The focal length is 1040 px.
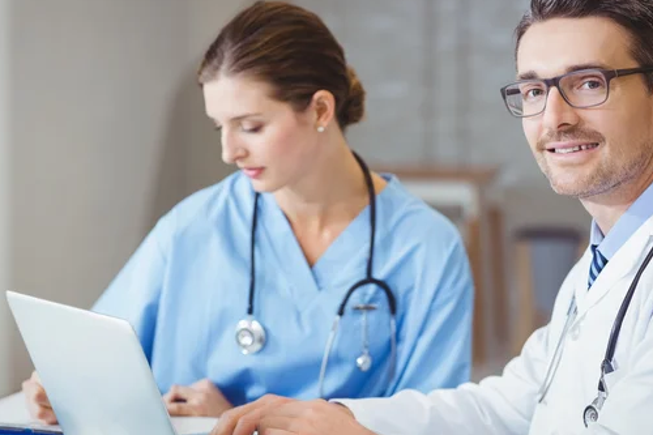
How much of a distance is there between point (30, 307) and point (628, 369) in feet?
2.08

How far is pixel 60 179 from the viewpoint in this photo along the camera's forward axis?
3200 mm

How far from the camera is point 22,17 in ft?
9.55

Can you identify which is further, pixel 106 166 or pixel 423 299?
pixel 106 166

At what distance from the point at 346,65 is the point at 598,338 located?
2.82 feet

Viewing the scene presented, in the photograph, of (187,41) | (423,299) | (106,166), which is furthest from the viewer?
(187,41)

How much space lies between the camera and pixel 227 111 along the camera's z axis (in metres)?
1.73

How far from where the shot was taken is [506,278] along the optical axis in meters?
4.89

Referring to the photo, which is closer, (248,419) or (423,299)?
(248,419)

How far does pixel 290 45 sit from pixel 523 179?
10.6 feet

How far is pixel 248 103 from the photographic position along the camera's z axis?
1.72 metres

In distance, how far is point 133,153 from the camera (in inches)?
154

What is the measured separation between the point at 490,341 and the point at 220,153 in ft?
4.96

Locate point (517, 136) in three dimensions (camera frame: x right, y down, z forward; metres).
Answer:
(0.89, -0.38, 4.80)

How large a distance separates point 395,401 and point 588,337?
301mm

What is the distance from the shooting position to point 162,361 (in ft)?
5.95

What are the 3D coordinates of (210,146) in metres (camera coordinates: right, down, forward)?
(-0.53, -0.32, 4.72)

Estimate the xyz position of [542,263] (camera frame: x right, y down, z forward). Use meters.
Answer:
(0.95, 0.20, 4.53)

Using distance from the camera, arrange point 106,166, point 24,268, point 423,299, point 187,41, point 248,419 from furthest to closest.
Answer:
1. point 187,41
2. point 106,166
3. point 24,268
4. point 423,299
5. point 248,419

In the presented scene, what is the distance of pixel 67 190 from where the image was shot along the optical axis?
3253 mm

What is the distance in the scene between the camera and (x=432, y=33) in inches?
190

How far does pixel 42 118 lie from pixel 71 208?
0.36 metres
